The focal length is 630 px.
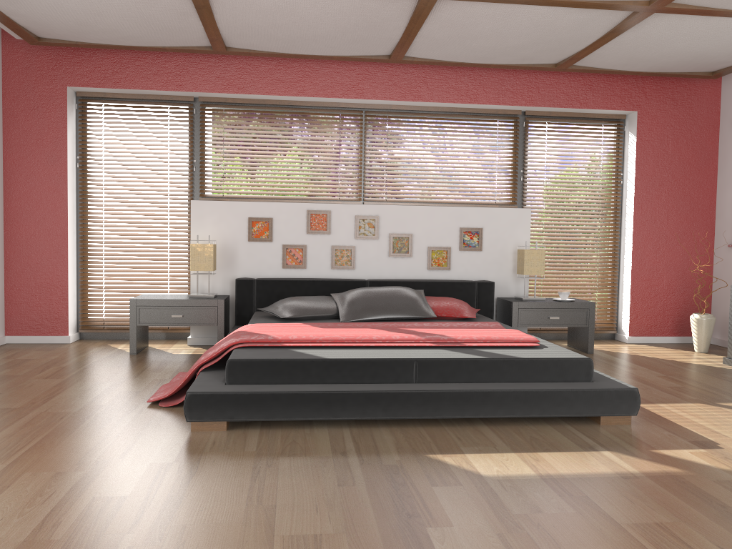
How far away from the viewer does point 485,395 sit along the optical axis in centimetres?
303

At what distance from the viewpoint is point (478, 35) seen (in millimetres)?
4403

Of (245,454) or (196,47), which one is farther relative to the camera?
(196,47)

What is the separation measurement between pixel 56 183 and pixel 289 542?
14.2 feet

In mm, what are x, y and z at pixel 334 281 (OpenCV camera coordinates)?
(-255, 56, 5188)

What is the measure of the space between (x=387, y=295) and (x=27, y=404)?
95.5 inches

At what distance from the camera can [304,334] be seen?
138 inches

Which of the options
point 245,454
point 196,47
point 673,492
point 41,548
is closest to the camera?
point 41,548

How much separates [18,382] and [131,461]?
177 centimetres

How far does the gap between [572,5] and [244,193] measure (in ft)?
9.80

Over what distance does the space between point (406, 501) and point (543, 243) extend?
4.11m

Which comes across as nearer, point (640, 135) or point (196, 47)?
point (196, 47)

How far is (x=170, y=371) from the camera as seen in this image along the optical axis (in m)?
4.21

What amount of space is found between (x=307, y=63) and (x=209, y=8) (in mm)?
1386

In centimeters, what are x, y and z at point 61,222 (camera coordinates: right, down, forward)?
(-250, -43, 520)

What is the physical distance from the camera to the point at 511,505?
7.05 ft

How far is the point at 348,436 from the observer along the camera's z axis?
2874 mm

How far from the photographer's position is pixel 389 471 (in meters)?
2.44

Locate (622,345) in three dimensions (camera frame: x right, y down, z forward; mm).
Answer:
(2286, 635, 5655)

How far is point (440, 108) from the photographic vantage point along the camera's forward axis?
5.66 metres

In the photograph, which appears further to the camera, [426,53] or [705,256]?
[705,256]

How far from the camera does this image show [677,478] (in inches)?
95.3

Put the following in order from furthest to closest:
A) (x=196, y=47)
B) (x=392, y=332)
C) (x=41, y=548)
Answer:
(x=196, y=47), (x=392, y=332), (x=41, y=548)
